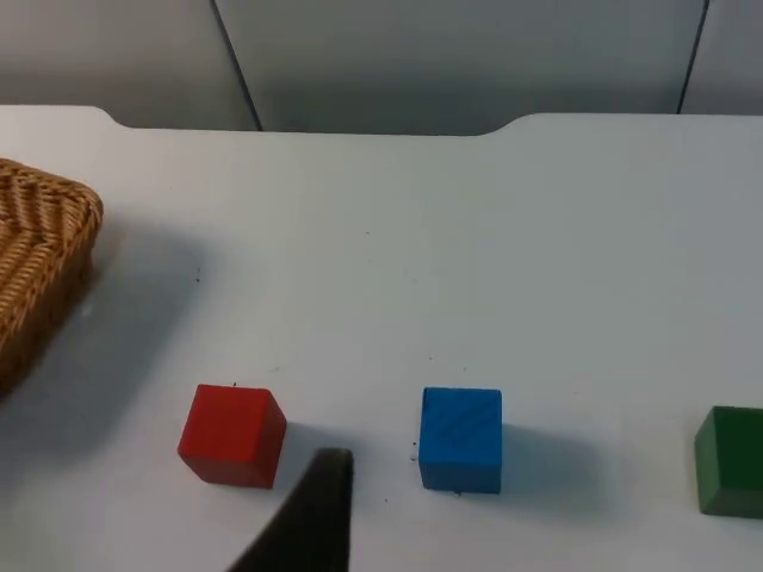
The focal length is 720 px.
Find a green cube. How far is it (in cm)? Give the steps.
Location: (730, 477)
Edge pixels: (728, 406), (728, 516)
Size in pixels = 516 - 406 = 110 px
Real size ≈ 6.7 cm
Distance = focal length × real size / size in pixels = 720 × 6.7 / 110 = 43.9 cm
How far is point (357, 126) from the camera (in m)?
0.73
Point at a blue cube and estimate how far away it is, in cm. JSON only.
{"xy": [460, 439], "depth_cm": 43.3}
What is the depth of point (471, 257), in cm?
57.0
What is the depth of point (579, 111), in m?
0.68
